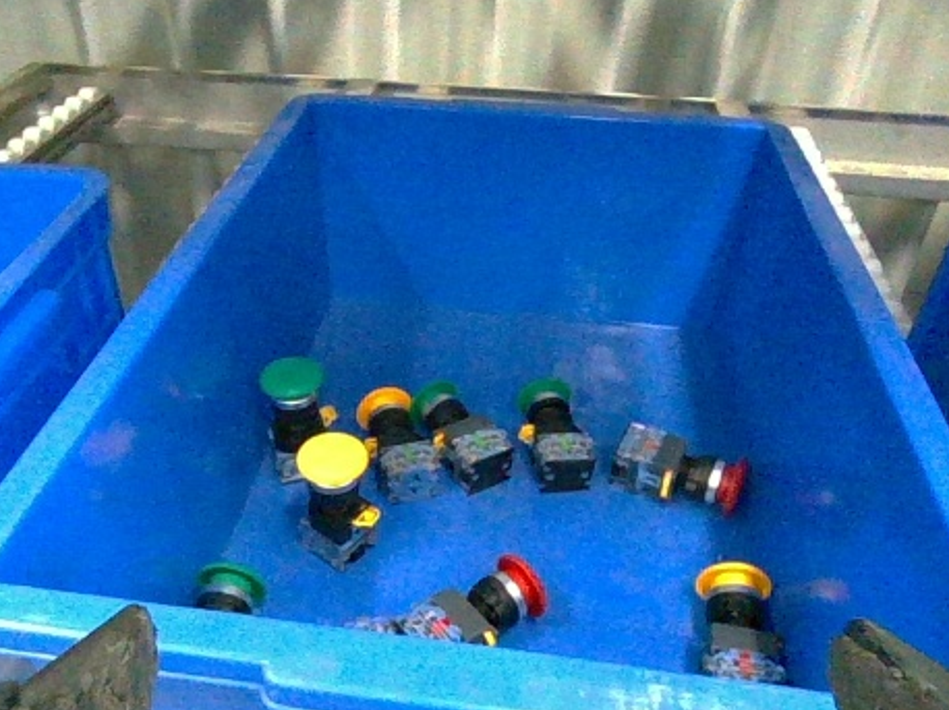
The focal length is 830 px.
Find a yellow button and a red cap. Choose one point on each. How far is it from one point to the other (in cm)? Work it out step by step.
Yellow button: pixel (332, 460), depth ≈ 46.6 cm
Red cap: pixel (516, 568), depth ≈ 45.0 cm
Gap across the image ≈ 11.7 cm
Depth gap = 46.6 − 45.0 = 1.6 cm
Straight-line distance = √(gap across the image² + depth gap²) = √(11.7² + 1.6²) = 11.8 cm
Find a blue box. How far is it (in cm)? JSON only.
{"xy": [664, 263], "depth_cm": 66.1}
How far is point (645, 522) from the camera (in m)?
0.522
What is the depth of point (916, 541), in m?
0.307
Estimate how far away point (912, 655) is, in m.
0.090
